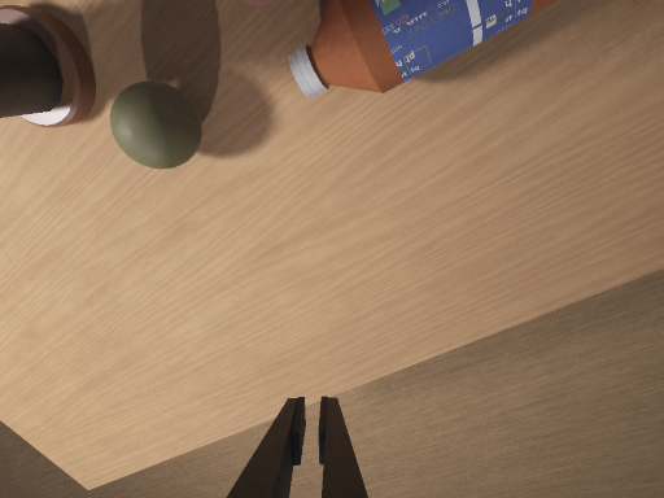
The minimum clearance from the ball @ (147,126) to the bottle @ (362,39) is 8.7 cm.
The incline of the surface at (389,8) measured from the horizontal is 6 degrees.
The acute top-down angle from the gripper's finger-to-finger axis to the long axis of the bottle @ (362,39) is 26 degrees.
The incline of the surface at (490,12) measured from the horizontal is 42 degrees.
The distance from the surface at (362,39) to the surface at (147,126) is 15.6 cm.
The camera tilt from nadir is 29 degrees.
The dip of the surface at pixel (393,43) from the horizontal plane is 22 degrees.
